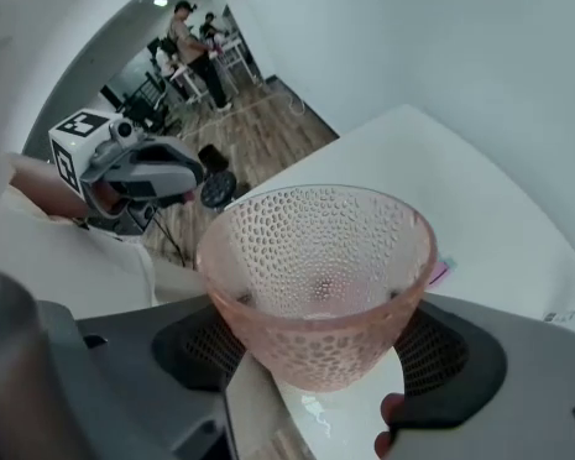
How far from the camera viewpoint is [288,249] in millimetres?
104

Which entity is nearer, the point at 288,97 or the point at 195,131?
the point at 288,97

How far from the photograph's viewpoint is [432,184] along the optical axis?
11.69 inches

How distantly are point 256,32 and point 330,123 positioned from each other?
2.057 metres

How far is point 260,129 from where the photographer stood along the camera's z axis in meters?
1.982

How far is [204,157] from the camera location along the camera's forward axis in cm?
175.9

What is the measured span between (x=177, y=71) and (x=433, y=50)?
14.757ft

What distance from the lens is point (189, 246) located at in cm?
169.6

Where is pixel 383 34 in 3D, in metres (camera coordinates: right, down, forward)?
(0.263, -0.581, 0.327)

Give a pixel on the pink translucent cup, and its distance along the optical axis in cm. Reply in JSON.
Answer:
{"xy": [315, 281], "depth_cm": 11.2}

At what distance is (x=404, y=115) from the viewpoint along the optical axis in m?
0.383

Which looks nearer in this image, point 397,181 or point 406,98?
point 397,181

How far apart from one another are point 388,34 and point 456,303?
679mm

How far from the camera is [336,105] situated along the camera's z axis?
1029mm

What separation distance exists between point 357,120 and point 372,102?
253 millimetres

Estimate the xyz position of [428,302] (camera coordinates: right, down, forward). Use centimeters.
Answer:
(5.1, 2.9, 5.7)

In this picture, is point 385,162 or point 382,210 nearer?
point 382,210

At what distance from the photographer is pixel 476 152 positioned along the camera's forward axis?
26.5 cm
